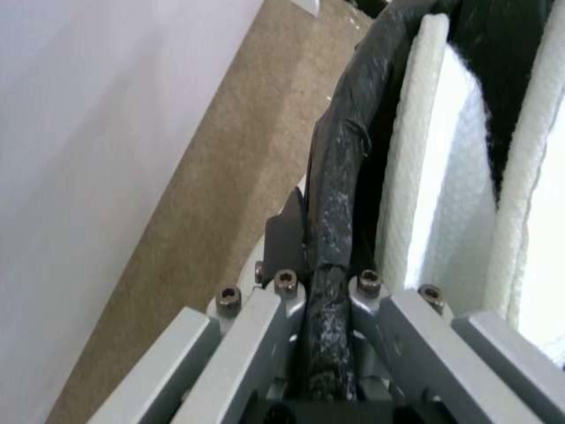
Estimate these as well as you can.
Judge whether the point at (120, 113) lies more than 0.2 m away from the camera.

Yes.

